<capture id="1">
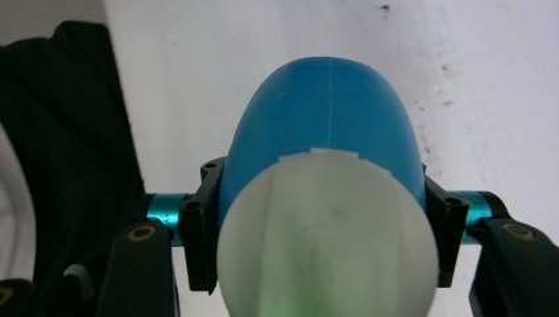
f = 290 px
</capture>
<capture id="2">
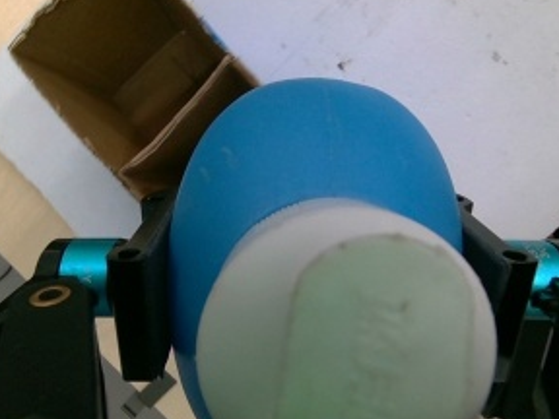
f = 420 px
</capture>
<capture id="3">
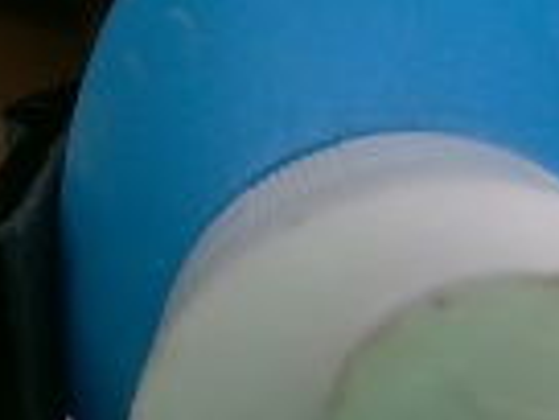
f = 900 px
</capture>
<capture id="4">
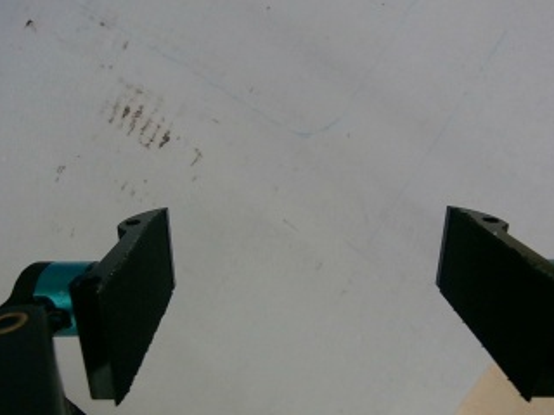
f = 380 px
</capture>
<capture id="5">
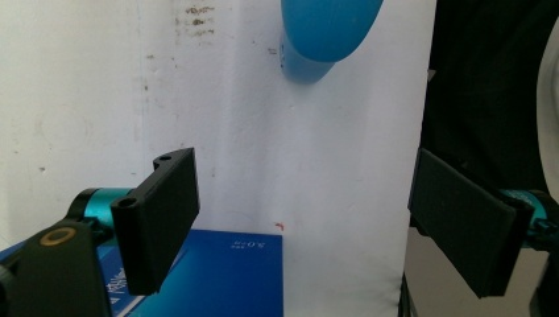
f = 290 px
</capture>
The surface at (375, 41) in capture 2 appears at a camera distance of 0.399 m.
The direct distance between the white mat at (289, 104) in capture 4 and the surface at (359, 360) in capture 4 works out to 0.213 m.
